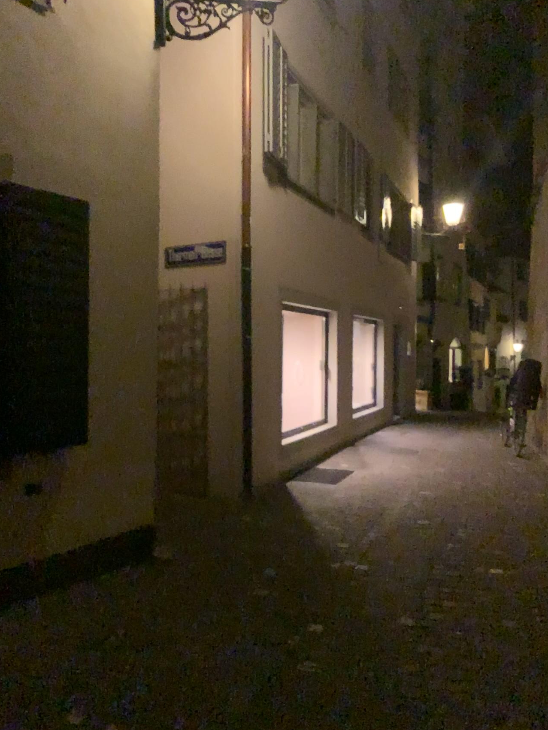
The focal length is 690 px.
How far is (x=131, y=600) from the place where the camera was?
4.09 meters

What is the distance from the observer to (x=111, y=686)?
123 inches

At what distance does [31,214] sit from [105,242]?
2.48 feet

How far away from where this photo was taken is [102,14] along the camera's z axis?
4.55m

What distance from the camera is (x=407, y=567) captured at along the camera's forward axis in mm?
4819

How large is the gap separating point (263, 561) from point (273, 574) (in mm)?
233

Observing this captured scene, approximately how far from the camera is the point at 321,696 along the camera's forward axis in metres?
3.11

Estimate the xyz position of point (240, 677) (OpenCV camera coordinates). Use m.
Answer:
(-0.16, 1.48, 3.29)

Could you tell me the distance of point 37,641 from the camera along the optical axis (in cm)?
351

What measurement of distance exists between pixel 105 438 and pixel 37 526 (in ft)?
2.45

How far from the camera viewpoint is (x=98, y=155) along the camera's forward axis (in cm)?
452

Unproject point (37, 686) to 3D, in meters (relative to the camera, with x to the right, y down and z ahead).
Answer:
(-1.06, 1.44, 3.11)

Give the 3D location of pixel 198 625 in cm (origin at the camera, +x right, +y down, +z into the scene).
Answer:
(-41, 143, 381)

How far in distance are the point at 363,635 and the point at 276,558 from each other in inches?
51.8

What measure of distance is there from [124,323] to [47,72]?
1.65 m

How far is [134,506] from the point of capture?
4.92m

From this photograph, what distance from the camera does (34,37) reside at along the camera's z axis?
4007 mm
